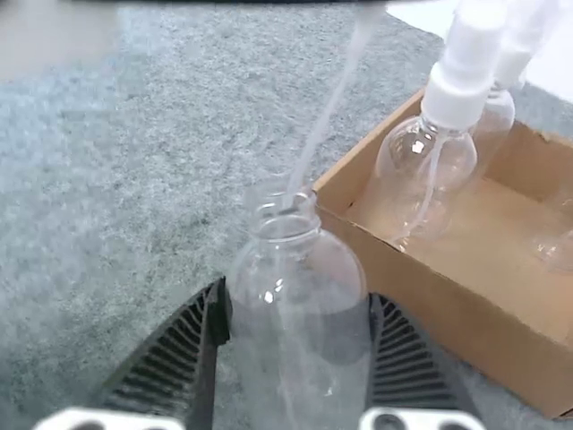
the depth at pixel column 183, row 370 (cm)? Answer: Approx. 9.2cm
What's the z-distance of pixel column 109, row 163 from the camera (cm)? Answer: Approx. 28.8cm
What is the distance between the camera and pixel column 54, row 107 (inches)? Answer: Approx. 12.8in
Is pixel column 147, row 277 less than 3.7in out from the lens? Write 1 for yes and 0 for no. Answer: 0
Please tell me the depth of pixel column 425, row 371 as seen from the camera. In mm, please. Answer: Approx. 88mm
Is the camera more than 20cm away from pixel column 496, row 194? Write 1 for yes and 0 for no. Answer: 1
